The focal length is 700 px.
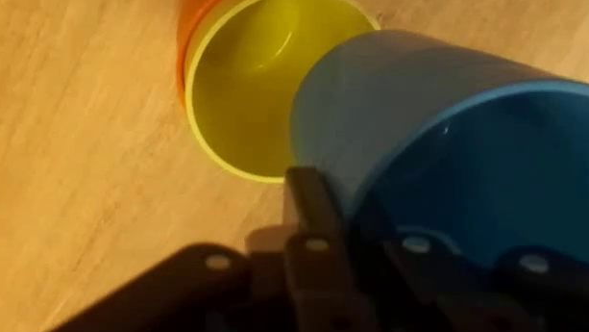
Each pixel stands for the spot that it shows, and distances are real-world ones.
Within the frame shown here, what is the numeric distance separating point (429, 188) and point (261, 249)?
0.091m

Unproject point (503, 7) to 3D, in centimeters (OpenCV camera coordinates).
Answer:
(10.7, -8.3, 38.4)

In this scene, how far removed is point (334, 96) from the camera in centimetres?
18.0

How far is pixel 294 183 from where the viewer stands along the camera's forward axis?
160 millimetres

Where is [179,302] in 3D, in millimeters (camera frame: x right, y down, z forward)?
(-18, 21, 108)

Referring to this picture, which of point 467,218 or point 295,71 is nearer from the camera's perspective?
point 467,218

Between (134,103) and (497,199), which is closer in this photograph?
(497,199)

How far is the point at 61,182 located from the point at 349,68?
233 mm

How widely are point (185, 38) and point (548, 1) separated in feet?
0.717

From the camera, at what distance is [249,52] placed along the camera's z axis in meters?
0.336

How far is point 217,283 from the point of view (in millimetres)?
115

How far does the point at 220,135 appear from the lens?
0.273m

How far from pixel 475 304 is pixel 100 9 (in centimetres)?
26.7

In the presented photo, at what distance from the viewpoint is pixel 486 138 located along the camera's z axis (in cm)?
21.3

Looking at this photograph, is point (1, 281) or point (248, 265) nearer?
point (248, 265)

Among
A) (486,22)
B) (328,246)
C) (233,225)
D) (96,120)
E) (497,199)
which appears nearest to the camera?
(328,246)

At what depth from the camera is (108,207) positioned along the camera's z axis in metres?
0.384

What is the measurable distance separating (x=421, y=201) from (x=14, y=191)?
0.237 m

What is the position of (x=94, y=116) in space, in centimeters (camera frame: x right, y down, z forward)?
(-10.4, -2.5, 35.5)

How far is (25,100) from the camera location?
1.115 feet

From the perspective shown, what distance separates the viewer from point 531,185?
0.652ft

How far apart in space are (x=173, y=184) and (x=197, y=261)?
0.272m

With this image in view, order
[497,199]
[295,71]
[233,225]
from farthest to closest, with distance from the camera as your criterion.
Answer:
[233,225] > [295,71] > [497,199]
